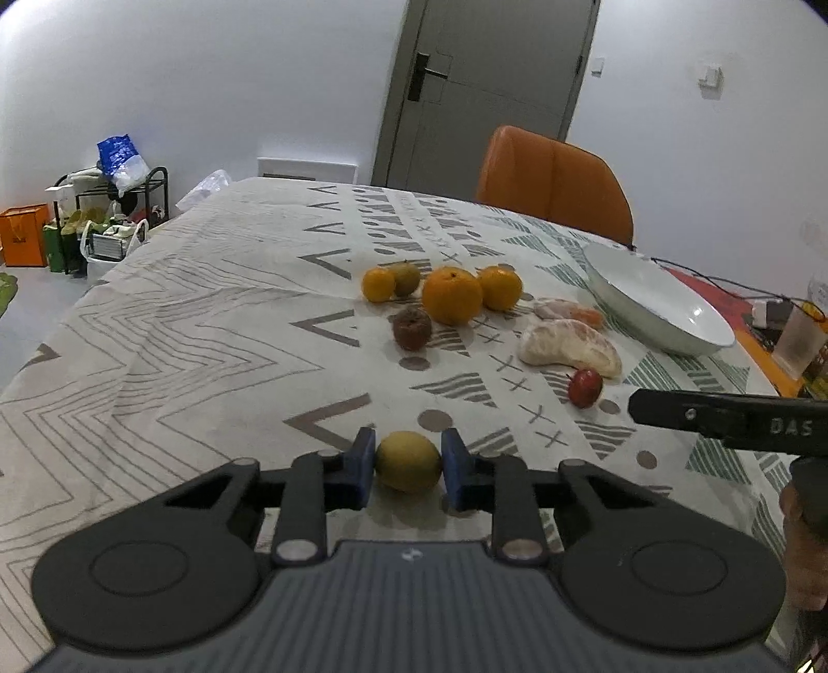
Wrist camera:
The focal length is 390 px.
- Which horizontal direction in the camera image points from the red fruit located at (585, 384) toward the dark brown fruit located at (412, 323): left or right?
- left
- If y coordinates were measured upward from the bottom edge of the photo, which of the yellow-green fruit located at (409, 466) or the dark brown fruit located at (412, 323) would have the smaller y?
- the yellow-green fruit
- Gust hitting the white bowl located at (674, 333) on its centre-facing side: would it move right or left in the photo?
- right
